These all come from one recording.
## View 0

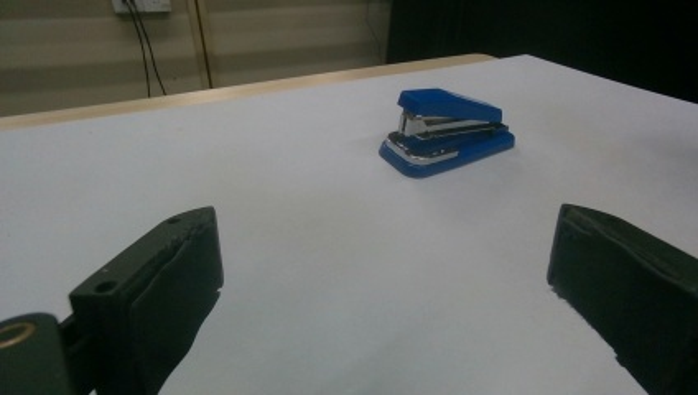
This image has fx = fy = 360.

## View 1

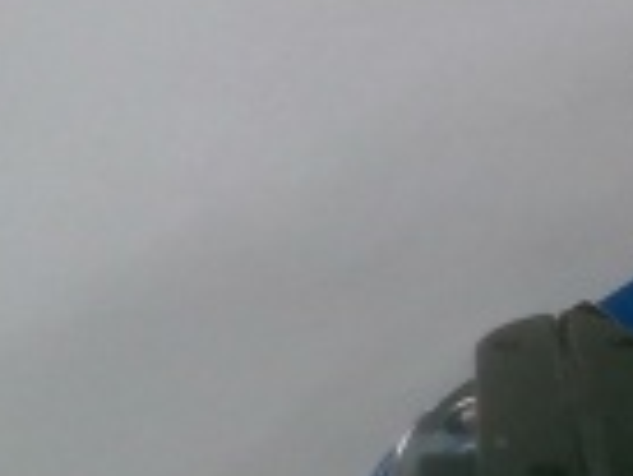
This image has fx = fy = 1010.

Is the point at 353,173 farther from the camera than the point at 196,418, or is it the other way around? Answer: point at 353,173
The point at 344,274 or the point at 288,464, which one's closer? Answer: point at 288,464
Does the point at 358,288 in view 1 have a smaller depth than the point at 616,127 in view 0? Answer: yes
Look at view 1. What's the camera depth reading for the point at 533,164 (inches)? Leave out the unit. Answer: 7.5
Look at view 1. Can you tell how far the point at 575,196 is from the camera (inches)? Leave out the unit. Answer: 7.3
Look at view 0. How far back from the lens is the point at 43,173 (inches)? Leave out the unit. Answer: 10.7
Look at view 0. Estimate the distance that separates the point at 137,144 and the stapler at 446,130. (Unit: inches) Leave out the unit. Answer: 10.8
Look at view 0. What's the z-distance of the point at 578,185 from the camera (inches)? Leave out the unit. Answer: 11.9
